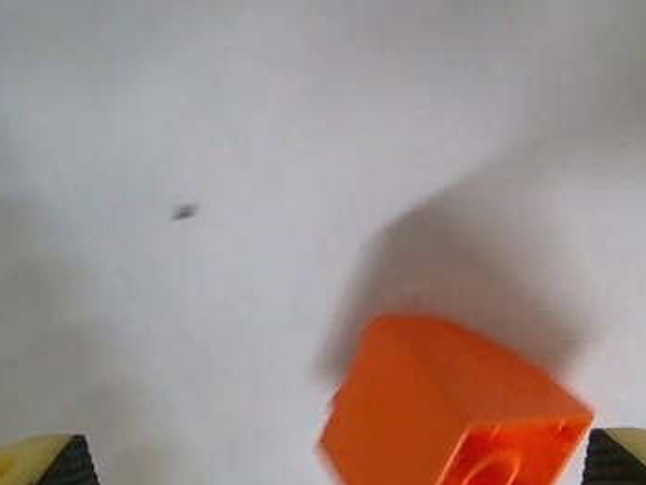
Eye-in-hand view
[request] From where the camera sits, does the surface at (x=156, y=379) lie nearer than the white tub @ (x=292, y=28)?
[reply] no
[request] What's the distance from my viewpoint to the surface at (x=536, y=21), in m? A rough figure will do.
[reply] around 0.12 m
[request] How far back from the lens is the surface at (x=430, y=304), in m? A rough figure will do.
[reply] around 0.14 m
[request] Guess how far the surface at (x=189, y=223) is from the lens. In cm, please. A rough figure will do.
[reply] around 15 cm
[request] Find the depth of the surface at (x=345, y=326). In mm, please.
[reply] around 145 mm
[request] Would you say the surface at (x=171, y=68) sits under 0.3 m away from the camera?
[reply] yes
